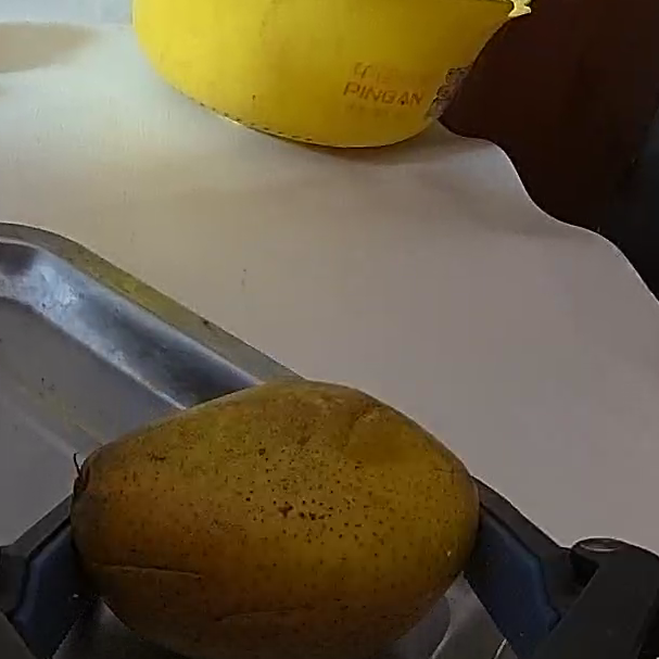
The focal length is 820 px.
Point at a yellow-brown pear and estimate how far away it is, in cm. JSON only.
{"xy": [278, 526], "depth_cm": 10.9}
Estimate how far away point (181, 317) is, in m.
0.222
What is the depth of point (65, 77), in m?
0.378
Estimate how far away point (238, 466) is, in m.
0.113
